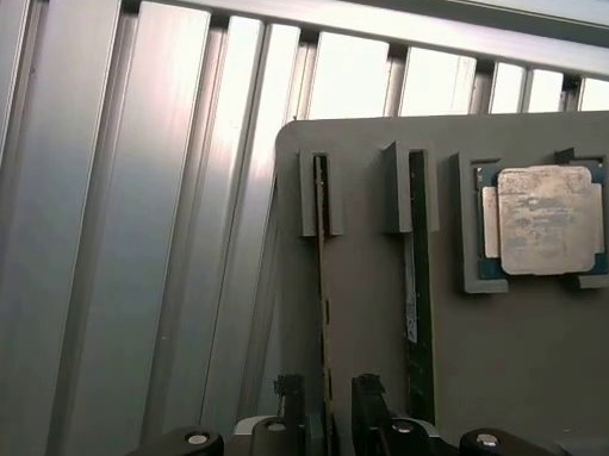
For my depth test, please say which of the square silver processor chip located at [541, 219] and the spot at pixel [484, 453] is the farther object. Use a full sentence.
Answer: Measured from the camera, the farther of the square silver processor chip located at [541, 219] and the spot at pixel [484, 453] is the square silver processor chip located at [541, 219].
